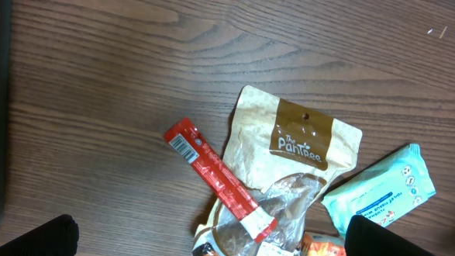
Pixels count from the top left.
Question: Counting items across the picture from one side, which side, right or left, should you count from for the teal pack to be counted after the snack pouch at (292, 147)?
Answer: left

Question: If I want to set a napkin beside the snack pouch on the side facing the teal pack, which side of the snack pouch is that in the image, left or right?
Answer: right

